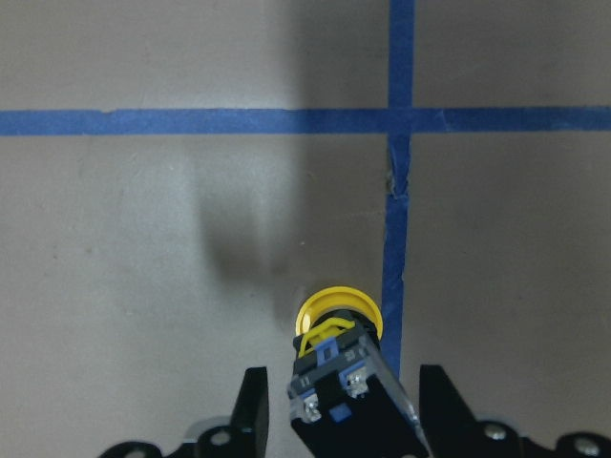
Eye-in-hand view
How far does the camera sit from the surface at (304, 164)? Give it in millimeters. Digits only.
190
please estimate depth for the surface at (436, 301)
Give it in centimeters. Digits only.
20.8
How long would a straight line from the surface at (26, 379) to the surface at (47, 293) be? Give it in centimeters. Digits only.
4.6
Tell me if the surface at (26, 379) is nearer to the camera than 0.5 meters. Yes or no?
Yes.
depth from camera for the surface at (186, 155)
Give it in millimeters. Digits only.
188
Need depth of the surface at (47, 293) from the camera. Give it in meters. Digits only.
0.200
